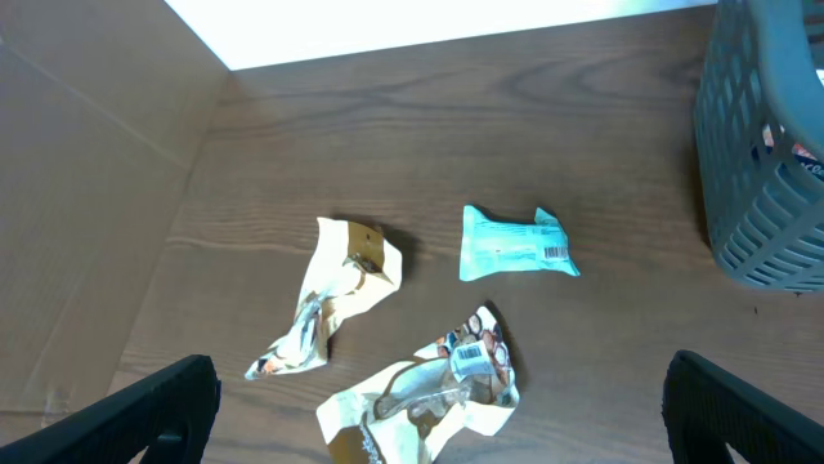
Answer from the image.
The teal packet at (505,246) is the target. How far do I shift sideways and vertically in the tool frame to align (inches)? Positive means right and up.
(3.7, -5.3)
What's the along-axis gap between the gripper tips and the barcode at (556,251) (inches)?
12.0
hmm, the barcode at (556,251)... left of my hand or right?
right
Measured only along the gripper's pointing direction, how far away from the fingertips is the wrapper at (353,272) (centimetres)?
33.6
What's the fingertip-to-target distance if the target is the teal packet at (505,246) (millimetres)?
360
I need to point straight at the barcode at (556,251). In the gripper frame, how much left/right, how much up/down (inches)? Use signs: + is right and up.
(5.7, -5.3)
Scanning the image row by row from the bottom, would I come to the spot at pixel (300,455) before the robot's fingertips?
yes
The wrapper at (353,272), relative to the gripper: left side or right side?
left
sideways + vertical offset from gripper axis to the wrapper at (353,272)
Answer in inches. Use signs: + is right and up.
(-2.8, -7.0)
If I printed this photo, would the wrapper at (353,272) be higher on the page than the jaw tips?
yes
